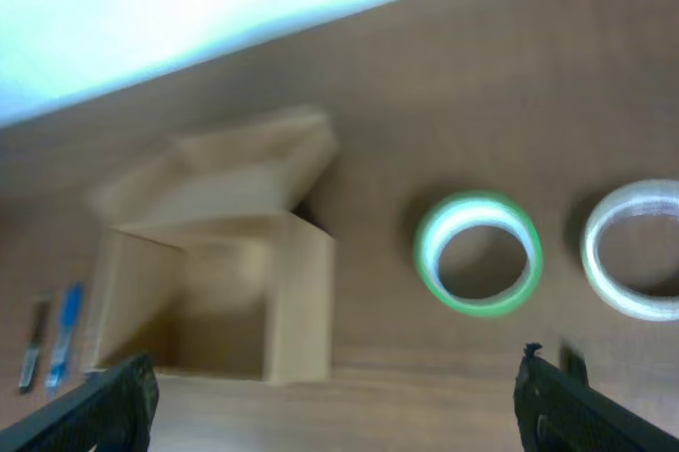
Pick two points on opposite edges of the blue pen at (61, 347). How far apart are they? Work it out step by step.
Actual size: about 13.8 cm
Opposite edges: (52, 393), (76, 283)
Size in pixels = sqrt((76 - 52)^2 + (393 - 283)^2) = 113 px
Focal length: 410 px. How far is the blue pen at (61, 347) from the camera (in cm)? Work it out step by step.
Distance = focal length * actual size / size in pixels = 410 * 13.8 / 113 = 50.1 cm
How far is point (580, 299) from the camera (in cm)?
31.5
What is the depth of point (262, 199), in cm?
34.2
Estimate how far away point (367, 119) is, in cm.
42.8
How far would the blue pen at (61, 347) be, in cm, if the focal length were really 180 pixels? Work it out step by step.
Distance = focal length * actual size / size in pixels = 180 * 13.8 / 113 = 22.0 cm
